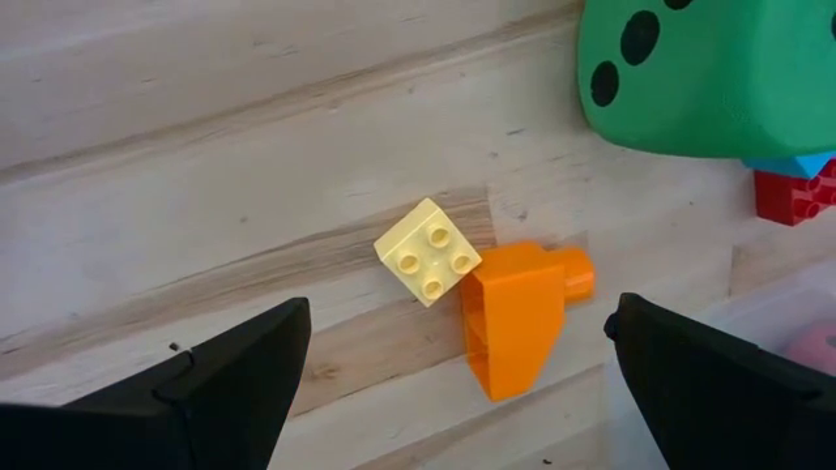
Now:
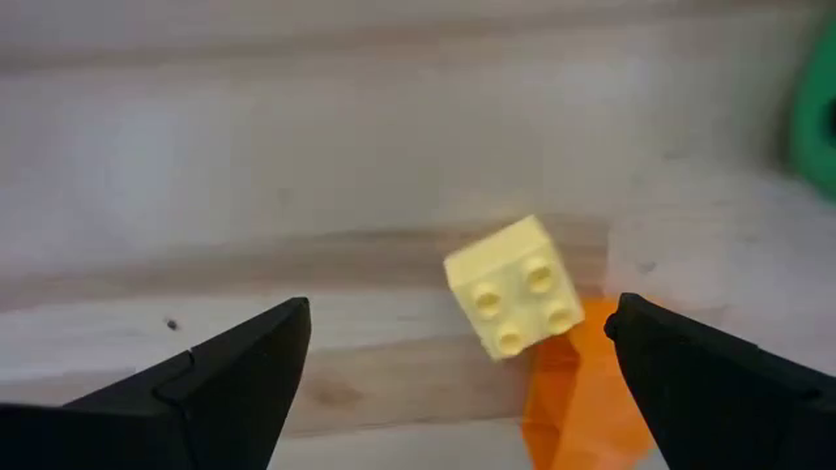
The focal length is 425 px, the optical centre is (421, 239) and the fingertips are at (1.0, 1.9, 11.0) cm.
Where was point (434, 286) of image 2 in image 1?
[374, 265]
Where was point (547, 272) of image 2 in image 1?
[445, 231]
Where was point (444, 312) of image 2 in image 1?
[386, 284]
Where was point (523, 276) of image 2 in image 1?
[428, 237]
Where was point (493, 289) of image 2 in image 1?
[409, 252]
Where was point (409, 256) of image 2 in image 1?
[349, 247]
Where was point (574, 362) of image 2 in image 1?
[480, 290]
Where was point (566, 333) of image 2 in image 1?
[471, 272]
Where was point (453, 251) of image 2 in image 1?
[380, 235]
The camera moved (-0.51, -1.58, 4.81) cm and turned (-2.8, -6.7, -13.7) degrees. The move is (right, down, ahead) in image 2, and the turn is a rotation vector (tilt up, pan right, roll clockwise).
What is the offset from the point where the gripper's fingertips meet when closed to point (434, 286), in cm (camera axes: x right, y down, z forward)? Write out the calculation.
Same point in image 1: (374, 265)
Lens distortion: small
Corrected for the turn = (374, 265) rotated by (2.8, 6.7, 13.7) degrees = (421, 238)
Disparity in y = 238 - 286 = -48 px
Pixels from centre = 238 - 239 = -1 px
Depth = (focal length × move down - pixels from centre × move ahead) / disparity = (425 × (-1.58) - (-1) × 4.81) / (-48) = (-671.5 - (-4.81)) / (-48) = -666.69 / (-48) = 13.9 cm
Right of the camera = (x - centre x) × depth / focal length = (434 - 421) × 13.9 / 425 = 0.4 cm
Down from the camera = (y - centre y) × depth / focal length = (286 - 239) × 13.9 / 425 = 1.5 cm
From the fingertips = (right, down, depth) - fingertips = (0.4, 1.5, 13.9) - (1.0, 1.9, 11.0) = (-0.6, -0.4, 2.9) cm
If I closed now, would that point be between the fingertips? no
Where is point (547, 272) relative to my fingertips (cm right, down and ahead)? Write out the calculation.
Same point in image 1: (445, 231)
Lens distortion: small
Corrected for the turn = (445, 231) rotated by (2.8, 6.7, 13.7) degrees = (499, 222)
Disparity in y = 222 - 272 = -50 px
Pixels from centre = 222 - 239 = -17 px
Depth = (focal length × move down - pixels from centre × move ahead) / disparity = (425 × (-1.58) - (-17) × 4.81) / (-50) = (-671.5 - (-81.77)) / (-50) = -589.73 / (-50) = 11.8 cm
Right of the camera = (x - centre x) × depth / focal length = (547 - 421) × 11.8 / 425 = 3.5 cm
Down from the camera = (y - centre y) × depth / focal length = (272 - 239) × 11.8 / 425 = 0.9 cm
From the fingertips = (right, down, depth) - fingertips = (3.5, 0.9, 11.8) - (1.0, 1.9, 11.0) = (2.5, -1.0, 0.8) cm
If I closed now, would that point be between the fingertips? maybe
